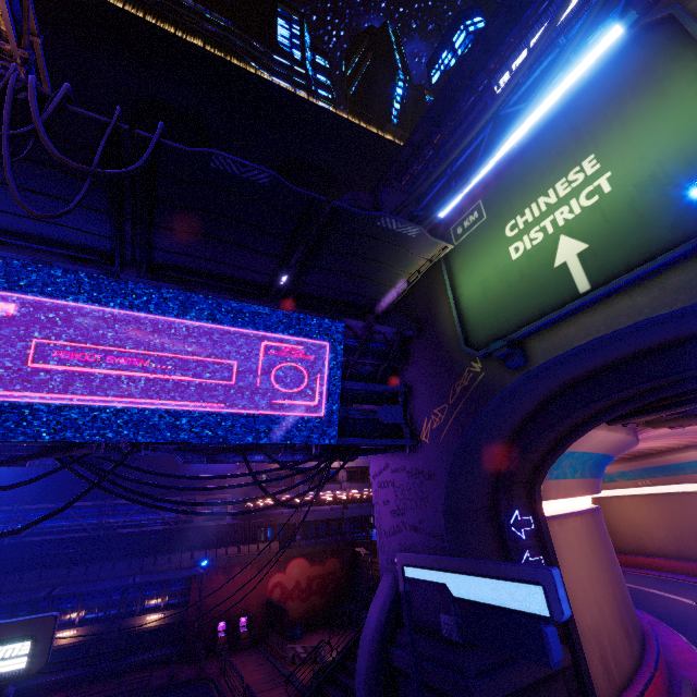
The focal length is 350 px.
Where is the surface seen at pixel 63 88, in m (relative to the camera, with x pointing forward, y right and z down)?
(6.04, -4.94, -4.50)

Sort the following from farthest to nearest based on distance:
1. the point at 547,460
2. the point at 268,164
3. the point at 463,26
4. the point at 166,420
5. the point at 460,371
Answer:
the point at 463,26, the point at 268,164, the point at 547,460, the point at 460,371, the point at 166,420

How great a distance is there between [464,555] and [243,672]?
1944 cm

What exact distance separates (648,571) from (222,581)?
44601 mm

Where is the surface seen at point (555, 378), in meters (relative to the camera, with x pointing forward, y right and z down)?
(10.81, 6.44, 0.93)

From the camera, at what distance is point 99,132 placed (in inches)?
267

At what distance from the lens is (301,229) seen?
9.29 m

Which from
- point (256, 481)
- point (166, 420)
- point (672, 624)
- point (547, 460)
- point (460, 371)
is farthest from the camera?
point (672, 624)

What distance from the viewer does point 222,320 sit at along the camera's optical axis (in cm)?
1070

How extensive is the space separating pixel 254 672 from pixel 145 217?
26744 millimetres

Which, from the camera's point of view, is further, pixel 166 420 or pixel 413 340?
pixel 413 340

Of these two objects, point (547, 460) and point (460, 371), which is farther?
point (547, 460)

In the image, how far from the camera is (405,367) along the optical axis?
15.3m

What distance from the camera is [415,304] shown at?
50.1 ft

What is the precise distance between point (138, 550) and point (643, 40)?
37537 millimetres

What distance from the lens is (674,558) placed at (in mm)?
36750

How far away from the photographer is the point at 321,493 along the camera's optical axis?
33.5 meters

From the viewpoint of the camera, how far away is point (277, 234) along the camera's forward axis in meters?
9.68

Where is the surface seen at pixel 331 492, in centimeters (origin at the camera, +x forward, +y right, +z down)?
(3400, -165, 1408)

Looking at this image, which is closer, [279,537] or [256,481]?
[256,481]

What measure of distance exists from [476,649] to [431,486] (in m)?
4.78

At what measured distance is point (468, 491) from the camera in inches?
505

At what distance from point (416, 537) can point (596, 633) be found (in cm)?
892
